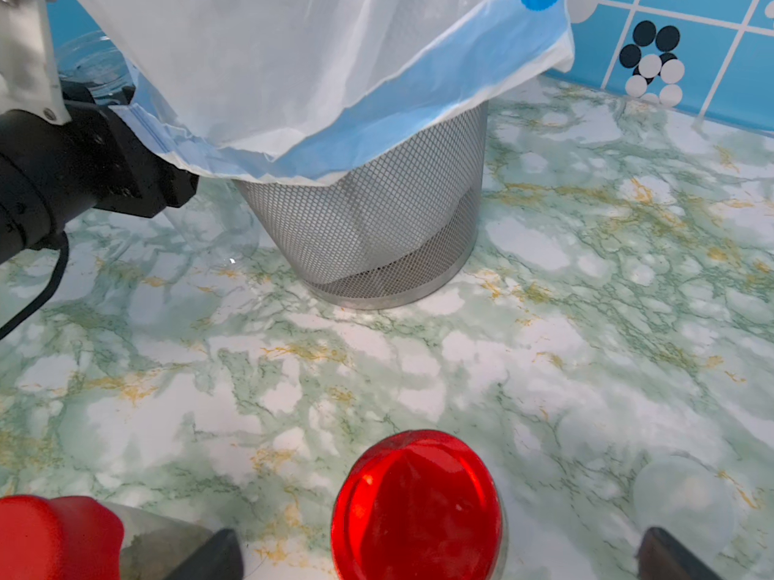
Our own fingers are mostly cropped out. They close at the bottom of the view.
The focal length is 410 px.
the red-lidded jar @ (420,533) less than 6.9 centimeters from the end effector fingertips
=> yes
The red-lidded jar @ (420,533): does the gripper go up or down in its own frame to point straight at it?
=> down
